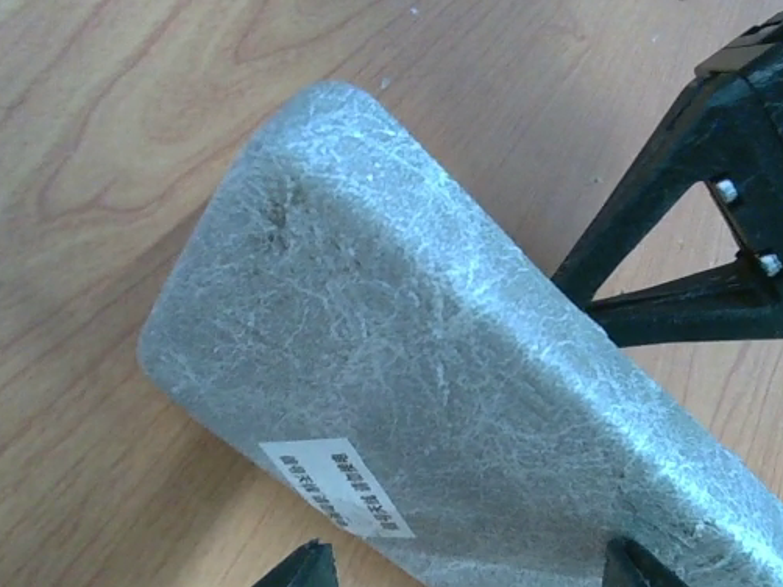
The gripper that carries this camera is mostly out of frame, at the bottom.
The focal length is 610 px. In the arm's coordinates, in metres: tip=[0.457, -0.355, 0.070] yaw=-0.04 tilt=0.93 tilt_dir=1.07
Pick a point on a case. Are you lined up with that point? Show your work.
Case: pixel (435, 372)
Going straight down, the gripper lands at: (346, 584)
Offset right in the image ≈ -0.015 m (measured parallel to the ground, though from here the point appears right of the landing spot)
Offset up in the image ≈ 0.027 m
Image right, in the arm's axes = (cos(yaw), sin(yaw)) = (cos(-0.04), sin(-0.04)) = (0.999, -0.040)
Image up, in the arm's axes = (-sin(yaw), cos(yaw)) = (0.040, 0.999)
Move = offset right × image right + offset up × image up = -0.015 × (0.999, -0.040) + 0.027 × (0.040, 0.999) = (-0.014, 0.028) m
Target = tip + move = (0.457, -0.355) + (-0.014, 0.028) = (0.443, -0.327) m
Distance to move = √((-0.014)² + 0.028²) = 0.031 m
Lined up (within 0.02 m)? 0.031 ≥ 0.02, so no
